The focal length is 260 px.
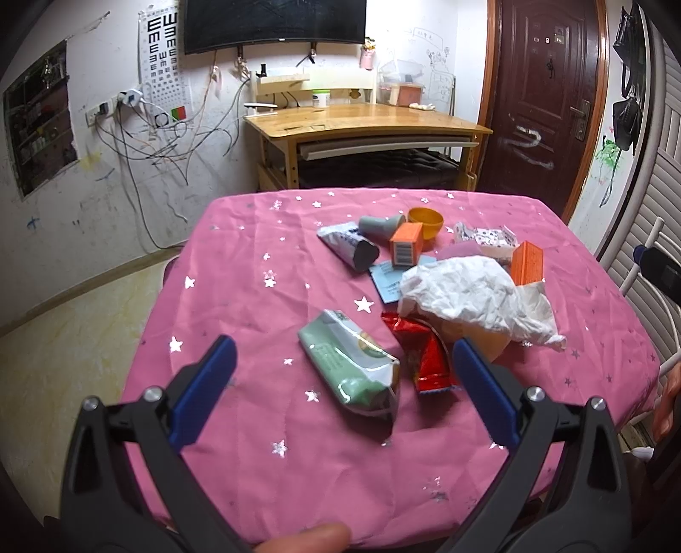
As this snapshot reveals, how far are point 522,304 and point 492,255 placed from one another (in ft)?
0.374

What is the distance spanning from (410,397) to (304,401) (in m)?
0.069

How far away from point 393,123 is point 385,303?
90.4 centimetres

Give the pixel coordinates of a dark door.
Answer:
(541, 98)

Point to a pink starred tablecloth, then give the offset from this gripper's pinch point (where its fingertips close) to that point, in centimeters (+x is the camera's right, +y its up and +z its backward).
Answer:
(256, 306), offset (-7.4, 0.3, -8.0)

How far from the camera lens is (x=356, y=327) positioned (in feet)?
0.555

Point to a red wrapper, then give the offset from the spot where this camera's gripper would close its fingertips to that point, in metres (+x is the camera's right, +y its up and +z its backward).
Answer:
(428, 360), offset (0.051, -0.021, -0.017)

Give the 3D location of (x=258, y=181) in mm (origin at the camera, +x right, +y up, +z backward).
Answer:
(-494, 505, -1401)

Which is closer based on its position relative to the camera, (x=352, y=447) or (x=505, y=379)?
(x=505, y=379)

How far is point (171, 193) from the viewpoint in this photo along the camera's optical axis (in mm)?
1171

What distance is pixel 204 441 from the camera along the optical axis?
123mm

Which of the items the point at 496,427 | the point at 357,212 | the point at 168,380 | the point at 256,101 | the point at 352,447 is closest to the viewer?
the point at 496,427

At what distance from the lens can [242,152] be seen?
1245 millimetres

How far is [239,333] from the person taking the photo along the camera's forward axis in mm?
190

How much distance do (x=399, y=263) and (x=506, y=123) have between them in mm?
1892

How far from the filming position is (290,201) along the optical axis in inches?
13.49

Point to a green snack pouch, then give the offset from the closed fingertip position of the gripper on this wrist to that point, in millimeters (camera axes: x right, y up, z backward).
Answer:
(351, 364), offset (5, -20, -14)

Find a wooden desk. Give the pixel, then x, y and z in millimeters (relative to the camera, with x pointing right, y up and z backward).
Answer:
(362,123), at (65, 513, -831)

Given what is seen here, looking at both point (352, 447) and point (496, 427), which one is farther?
point (352, 447)

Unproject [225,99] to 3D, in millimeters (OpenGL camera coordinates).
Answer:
(-595, 850, -1020)

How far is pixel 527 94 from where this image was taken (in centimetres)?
113.0

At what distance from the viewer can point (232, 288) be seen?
22.6 centimetres

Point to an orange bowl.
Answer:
[426,219]
